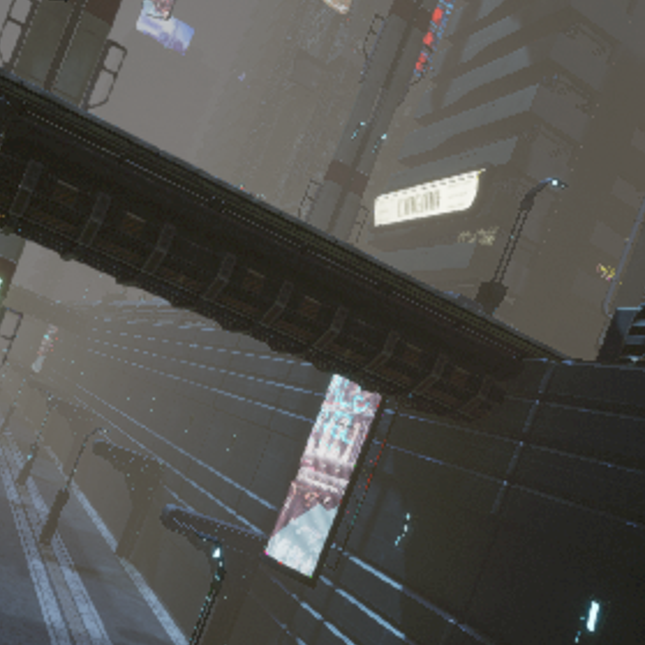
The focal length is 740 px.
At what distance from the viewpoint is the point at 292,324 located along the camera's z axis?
1552 cm

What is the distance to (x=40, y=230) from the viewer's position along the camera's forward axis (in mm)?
13462

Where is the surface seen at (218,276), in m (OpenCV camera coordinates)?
(-2.09, -0.86, 14.33)

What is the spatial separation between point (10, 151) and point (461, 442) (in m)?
12.0

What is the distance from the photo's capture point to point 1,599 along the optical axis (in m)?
21.6

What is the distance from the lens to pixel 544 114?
43838mm

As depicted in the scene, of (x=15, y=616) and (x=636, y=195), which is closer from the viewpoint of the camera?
(x=15, y=616)

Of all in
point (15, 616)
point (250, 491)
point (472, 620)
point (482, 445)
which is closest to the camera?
point (472, 620)

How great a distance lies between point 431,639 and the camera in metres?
16.4

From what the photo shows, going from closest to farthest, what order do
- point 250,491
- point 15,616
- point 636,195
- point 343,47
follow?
1. point 15,616
2. point 250,491
3. point 636,195
4. point 343,47

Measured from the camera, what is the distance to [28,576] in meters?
25.0

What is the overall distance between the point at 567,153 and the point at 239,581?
3224cm

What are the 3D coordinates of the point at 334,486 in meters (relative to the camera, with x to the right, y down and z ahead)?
(0.22, 5.00, 22.33)

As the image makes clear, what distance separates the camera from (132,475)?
33719 mm

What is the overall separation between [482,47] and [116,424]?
3265cm

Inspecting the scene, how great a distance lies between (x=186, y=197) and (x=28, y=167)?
9.51ft

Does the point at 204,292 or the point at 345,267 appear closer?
the point at 204,292

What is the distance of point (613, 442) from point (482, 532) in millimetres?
3572

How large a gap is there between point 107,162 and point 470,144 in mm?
38981

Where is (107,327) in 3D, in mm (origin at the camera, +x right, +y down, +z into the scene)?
(-17566, 422, 57992)

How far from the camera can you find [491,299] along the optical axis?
2457 cm

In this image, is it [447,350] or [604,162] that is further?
[604,162]

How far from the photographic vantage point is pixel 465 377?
17.3 meters
